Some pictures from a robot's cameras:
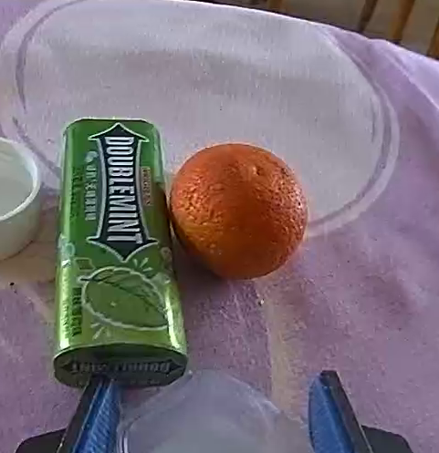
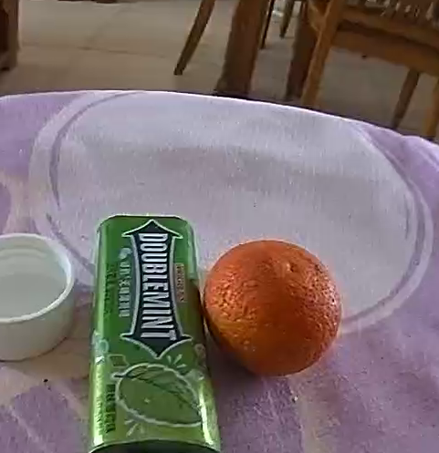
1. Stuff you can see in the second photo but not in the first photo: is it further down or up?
Up.
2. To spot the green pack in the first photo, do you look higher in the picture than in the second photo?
Yes.
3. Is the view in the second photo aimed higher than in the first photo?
Yes.
